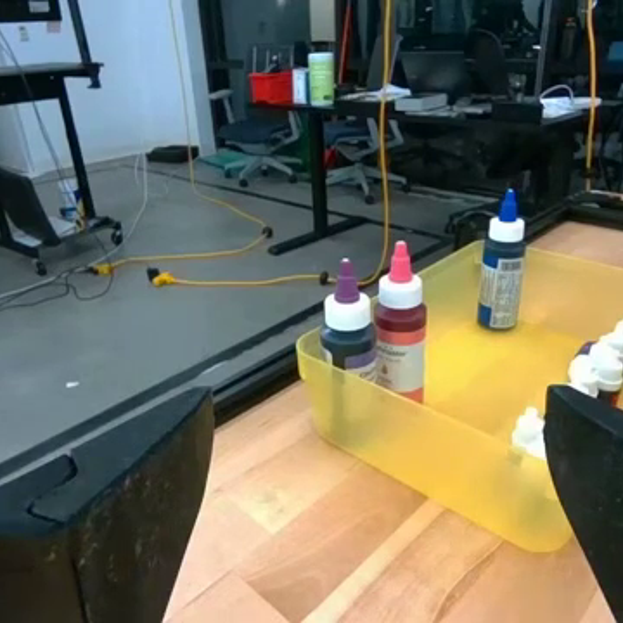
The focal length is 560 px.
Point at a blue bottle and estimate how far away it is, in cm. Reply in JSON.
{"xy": [504, 248], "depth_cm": 46.3}
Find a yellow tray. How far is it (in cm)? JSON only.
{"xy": [435, 442], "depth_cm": 30.2}
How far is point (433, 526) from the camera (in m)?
0.308
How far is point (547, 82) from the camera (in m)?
2.463
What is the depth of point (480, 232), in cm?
69.5
